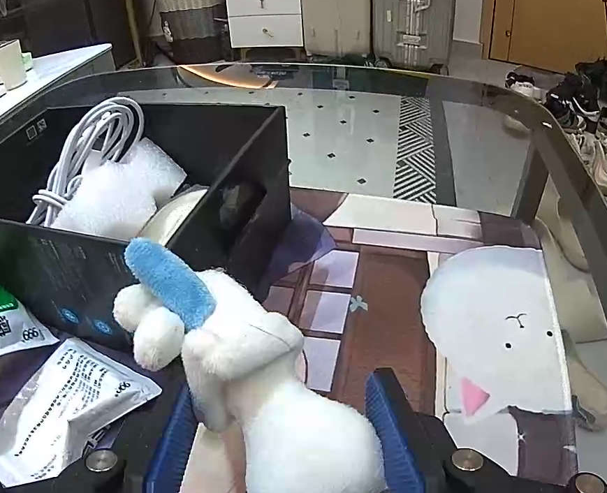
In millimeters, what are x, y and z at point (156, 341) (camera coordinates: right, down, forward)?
(-39, 25, 107)

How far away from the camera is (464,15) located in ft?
6.21

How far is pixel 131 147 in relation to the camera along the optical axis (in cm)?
23.2

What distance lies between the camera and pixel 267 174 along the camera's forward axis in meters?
0.20

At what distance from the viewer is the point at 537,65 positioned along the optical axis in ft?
6.33

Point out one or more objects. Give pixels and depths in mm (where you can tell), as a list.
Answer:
- white printed pouch (68, 412)
- black box (96, 265): 146 mm
- illustrated mat (494, 342): 186 mm
- white plush toy (284, 419): 102 mm

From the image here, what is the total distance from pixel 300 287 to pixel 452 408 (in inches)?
3.79

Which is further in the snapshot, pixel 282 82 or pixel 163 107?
pixel 282 82

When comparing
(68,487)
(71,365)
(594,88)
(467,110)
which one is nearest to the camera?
(68,487)

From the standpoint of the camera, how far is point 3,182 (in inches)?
8.73

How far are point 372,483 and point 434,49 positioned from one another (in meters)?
1.86

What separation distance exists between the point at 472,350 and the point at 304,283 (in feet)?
0.30

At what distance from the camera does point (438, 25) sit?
60.88 inches

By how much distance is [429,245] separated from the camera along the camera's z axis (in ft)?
0.79

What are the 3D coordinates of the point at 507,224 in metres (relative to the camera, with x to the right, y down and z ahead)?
(0.130, -0.015, 0.253)

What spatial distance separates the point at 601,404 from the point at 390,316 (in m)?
0.12

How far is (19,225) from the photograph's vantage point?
0.15 meters

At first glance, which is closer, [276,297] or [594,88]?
[276,297]
